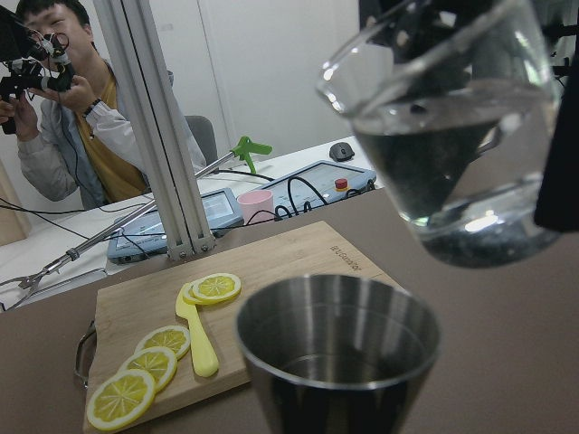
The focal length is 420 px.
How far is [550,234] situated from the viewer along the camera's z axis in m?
0.107

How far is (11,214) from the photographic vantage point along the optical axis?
107.3cm

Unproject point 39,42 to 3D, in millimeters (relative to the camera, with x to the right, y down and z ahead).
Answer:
(-616, -434, 1028)

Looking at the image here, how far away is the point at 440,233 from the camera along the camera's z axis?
126 mm

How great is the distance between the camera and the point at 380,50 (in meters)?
0.121

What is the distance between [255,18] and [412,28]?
101.20 inches

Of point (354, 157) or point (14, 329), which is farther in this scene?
point (354, 157)

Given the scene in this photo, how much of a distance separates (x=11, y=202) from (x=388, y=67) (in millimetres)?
1218

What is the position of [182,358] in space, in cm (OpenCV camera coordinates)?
(-10.3, 13.4, 40.4)

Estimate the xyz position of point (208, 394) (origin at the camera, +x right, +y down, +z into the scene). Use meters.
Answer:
(-0.073, 0.157, 0.376)

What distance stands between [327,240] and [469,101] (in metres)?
0.473

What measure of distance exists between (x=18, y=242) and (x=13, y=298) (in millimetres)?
333

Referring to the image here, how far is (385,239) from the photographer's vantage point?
58.6 cm

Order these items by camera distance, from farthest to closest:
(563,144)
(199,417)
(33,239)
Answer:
(33,239)
(199,417)
(563,144)

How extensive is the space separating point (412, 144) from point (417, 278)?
1.333 ft

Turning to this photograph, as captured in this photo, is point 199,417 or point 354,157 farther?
point 354,157

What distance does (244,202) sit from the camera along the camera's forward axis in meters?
0.886

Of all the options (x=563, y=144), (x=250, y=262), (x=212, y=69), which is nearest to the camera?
(x=563, y=144)

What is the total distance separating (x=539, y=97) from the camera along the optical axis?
104 mm

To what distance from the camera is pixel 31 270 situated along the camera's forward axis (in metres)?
0.918

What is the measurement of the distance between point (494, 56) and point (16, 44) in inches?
45.70

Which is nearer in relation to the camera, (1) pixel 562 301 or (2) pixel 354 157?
(1) pixel 562 301

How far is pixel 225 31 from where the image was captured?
2.393 metres
